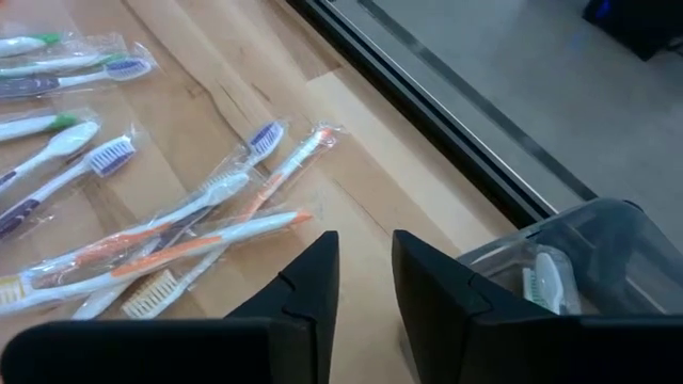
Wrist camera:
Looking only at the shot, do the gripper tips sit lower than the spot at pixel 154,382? no
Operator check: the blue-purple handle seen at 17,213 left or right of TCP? left
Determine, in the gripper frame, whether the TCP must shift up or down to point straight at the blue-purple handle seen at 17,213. down
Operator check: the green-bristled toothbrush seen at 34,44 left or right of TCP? left
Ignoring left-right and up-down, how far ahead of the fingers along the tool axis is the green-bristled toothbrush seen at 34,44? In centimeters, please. 20.3 centimeters
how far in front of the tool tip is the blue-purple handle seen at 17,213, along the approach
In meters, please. 0.093 meters
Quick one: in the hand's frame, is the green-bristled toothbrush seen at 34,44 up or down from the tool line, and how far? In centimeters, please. up: 6.8 centimeters
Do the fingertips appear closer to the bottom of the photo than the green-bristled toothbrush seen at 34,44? yes
